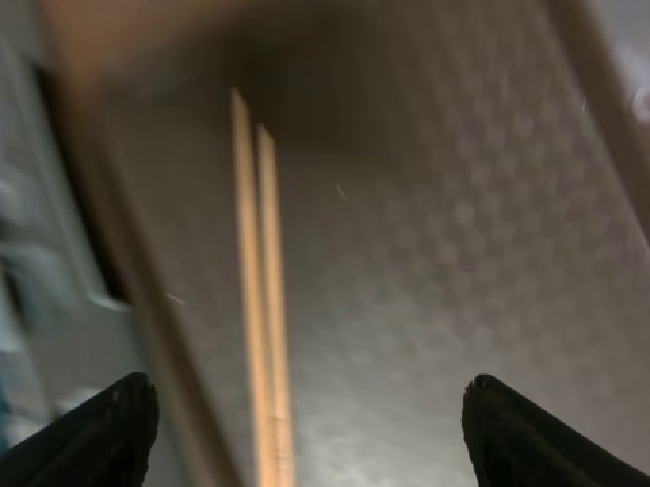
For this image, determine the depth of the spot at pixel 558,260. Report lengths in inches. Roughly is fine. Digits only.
10
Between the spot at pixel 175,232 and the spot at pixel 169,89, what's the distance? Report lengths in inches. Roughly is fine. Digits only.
3
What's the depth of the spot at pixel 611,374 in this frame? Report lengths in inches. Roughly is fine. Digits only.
10
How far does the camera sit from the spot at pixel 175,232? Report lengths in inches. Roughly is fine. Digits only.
10
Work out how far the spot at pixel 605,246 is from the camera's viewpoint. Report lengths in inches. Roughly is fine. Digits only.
10
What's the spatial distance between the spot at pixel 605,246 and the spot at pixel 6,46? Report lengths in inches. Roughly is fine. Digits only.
14
